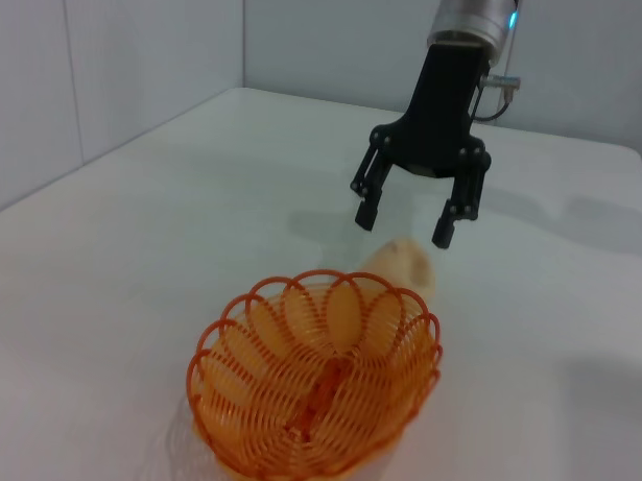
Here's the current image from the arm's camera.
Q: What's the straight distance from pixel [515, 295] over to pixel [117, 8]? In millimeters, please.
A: 488
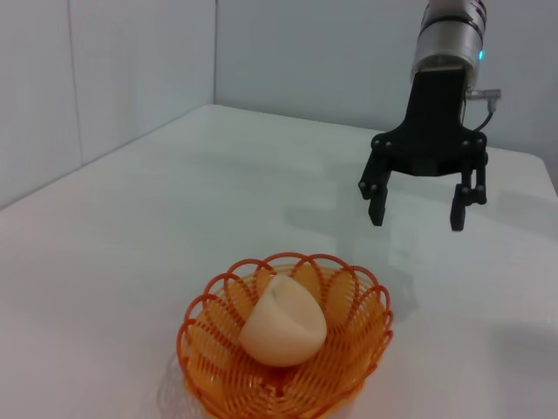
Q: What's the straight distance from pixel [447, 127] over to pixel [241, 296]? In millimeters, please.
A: 217
